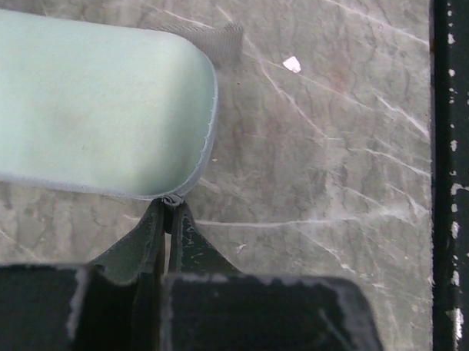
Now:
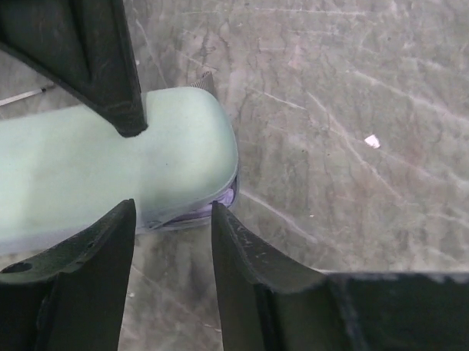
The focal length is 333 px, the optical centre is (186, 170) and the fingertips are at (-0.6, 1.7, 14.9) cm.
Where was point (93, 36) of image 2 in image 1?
out of view
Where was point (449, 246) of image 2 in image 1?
[371, 185]
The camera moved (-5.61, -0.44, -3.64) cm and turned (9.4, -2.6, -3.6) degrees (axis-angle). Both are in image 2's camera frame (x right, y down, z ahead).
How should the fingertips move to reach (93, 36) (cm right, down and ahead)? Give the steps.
Same point in image 1: out of view, so can't triangulate
Depth by eye ≈ 15.9 cm
Right of the camera = (x - centre x) * depth / focal length = (93 - 186) * 15.9 / 333 = -4.4 cm
Down from the camera = (y - centre y) * depth / focal length = (36 - 170) * 15.9 / 333 = -6.4 cm
From the fingertips = (right, down, depth) - fingertips = (-4.4, -6.4, 15.9) - (-0.6, 1.7, 14.9) = (-3.8, -8.1, 1.0) cm
If I closed now, would that point be between the fingertips? no
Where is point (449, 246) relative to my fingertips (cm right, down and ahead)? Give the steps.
Same point in image 1: (371, 185)
Lens distortion: small
Without the rotation = (371, 185) rotated by (-9.4, 2.6, 3.6) degrees = (393, 255)
Parallax in x = 393 - 449 = -56 px
Pixels from centre = 393 - 186 = 207 px
Depth = (focal length * move right - pixels from centre * move ahead) / parallax = (333 * (-5.61) - 207 * (-3.64)) / (-56) = (-1868.13 - (-753.48)) / (-56) = -1114.65 / (-56) = 19.9 cm
Right of the camera ≈ 15.9 cm
Down from the camera ≈ 4.6 cm
From the fingertips = (right, down, depth) - fingertips = (15.9, 4.6, 19.9) - (-0.6, 1.7, 14.9) = (16.5, 2.9, 5.0) cm
If I closed now, would that point be between the fingertips? no
